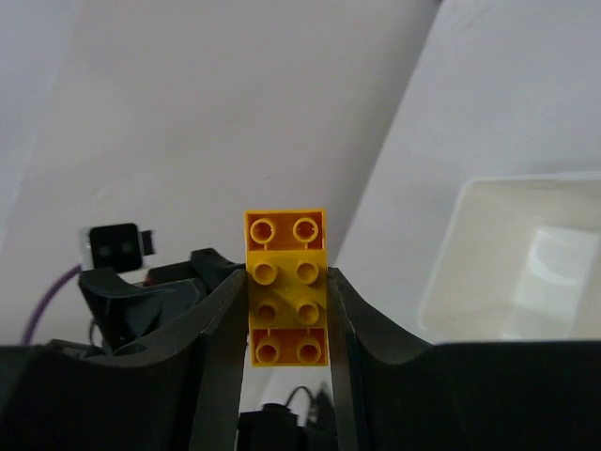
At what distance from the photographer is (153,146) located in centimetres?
63.5

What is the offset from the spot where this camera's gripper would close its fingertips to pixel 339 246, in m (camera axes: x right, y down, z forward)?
(0.083, 0.020, 0.634)

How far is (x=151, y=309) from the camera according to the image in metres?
0.218

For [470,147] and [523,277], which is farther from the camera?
[470,147]

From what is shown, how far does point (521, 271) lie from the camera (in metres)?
0.349

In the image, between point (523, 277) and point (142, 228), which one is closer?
point (523, 277)

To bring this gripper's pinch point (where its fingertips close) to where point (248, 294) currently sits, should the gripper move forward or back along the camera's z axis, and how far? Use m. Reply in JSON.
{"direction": "back", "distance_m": 0.037}

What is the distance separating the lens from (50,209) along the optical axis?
0.607 m

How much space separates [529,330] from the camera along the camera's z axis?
0.326m

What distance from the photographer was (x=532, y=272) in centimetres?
34.1

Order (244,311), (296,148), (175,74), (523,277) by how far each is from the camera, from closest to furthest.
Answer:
1. (244,311)
2. (523,277)
3. (175,74)
4. (296,148)

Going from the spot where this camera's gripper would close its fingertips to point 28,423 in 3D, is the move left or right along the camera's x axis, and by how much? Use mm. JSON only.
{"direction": "left", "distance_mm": 17}

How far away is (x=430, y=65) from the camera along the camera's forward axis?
0.634m

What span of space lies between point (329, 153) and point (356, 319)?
669 millimetres

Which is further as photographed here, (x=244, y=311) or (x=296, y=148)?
(x=296, y=148)

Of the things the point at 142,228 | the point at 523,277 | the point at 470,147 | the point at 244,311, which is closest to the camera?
the point at 244,311

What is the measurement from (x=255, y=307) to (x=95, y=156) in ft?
1.977

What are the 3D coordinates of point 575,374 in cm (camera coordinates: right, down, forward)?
(2.3, 1.3, 3.1)

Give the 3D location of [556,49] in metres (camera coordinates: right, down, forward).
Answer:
(0.279, -0.196, 0.403)

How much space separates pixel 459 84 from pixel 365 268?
313mm

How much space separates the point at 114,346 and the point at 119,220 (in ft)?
1.536

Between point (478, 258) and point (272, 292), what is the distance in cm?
25.8

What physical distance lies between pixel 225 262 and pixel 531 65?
416 millimetres

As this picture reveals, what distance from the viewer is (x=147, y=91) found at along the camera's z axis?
2.009 feet

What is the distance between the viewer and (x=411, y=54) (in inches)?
29.05

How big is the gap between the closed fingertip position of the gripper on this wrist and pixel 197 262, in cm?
17.8

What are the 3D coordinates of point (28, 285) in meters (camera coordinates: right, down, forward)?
(-0.465, 0.097, 0.624)
